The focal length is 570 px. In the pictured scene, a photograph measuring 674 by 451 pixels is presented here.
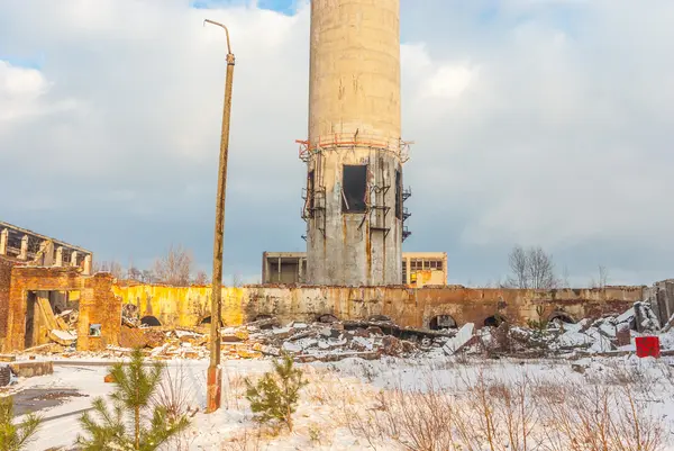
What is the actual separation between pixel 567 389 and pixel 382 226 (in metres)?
25.2

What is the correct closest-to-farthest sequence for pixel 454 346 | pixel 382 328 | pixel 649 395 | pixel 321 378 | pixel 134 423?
pixel 134 423 < pixel 649 395 < pixel 321 378 < pixel 454 346 < pixel 382 328

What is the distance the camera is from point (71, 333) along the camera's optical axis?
80.1 ft

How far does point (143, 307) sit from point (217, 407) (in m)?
19.3

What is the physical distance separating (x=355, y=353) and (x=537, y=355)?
596cm

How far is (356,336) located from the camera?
23500mm

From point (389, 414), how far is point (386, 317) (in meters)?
18.9

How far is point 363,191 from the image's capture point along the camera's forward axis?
117ft

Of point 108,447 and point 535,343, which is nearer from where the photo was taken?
point 108,447

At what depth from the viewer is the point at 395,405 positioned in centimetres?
994

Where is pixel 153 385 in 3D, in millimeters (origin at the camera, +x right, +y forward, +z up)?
(-1889, 5895, -1641)

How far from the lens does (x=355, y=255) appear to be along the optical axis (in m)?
35.2

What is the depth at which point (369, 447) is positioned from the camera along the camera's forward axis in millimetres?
7711

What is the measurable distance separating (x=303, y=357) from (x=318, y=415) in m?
9.50

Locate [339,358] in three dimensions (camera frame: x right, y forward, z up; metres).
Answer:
(0.09, 19.27, -4.46)

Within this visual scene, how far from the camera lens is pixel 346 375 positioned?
14664 millimetres

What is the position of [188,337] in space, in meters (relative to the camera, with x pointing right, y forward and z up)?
(-6.11, 23.53, -4.61)

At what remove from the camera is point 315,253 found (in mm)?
36406

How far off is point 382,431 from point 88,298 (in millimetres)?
17935

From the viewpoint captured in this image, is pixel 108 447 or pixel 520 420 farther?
pixel 520 420

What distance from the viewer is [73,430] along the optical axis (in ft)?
29.5

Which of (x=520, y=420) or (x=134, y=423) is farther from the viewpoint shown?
(x=520, y=420)

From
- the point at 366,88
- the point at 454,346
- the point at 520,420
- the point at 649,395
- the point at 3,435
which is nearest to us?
the point at 3,435
